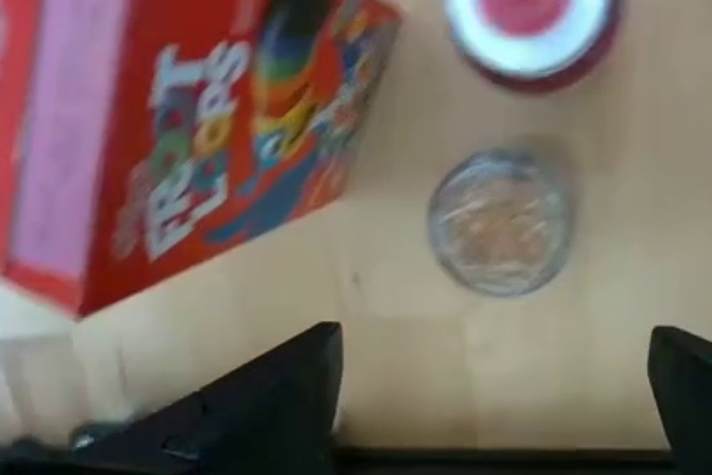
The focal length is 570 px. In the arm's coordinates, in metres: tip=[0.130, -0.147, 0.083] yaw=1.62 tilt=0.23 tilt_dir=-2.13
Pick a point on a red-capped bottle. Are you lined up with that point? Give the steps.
Red-capped bottle: pixel (527, 0)
Going straight down, the gripper lands at: (511, 287)
Error right in the image ≈ 0.004 m
Error up in the image ≈ 0.063 m
Image right, in the arm's axes = (cos(yaw), sin(yaw)) = (cos(1.62), sin(1.62)) = (-0.049, 0.999)
Image up, in the arm's axes = (-sin(yaw), cos(yaw)) = (-0.999, -0.049)
Move = error right × image right + error up × image up = 0.004 × (-0.049, 0.999) + 0.063 × (-0.999, -0.049) = (-0.063, 0.001) m
Target = tip + move = (0.130, -0.147) + (-0.063, 0.001) = (0.067, -0.146) m
Length of the move = √((-0.063)² + 0.001²) = 0.063 m
Lined up (within 0.02 m)? 0.063 ≥ 0.02, so no
